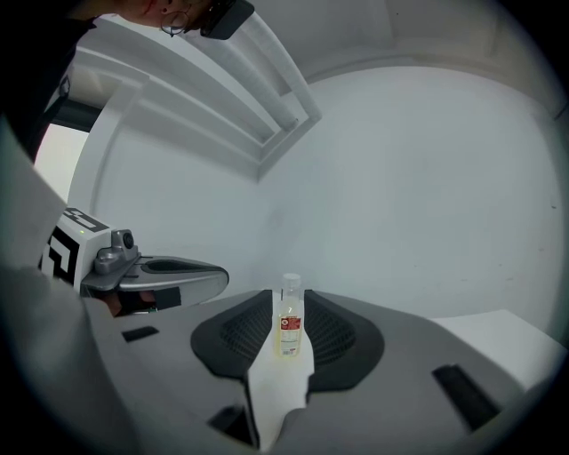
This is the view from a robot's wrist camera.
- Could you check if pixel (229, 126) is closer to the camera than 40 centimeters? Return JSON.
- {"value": false}
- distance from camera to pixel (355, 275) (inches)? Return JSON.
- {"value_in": 24.1}
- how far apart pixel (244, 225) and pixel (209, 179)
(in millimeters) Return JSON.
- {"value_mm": 391}
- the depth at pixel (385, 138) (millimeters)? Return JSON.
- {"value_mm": 571}
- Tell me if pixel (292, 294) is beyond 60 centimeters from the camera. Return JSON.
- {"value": false}
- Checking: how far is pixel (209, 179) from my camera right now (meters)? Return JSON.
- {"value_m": 0.746}
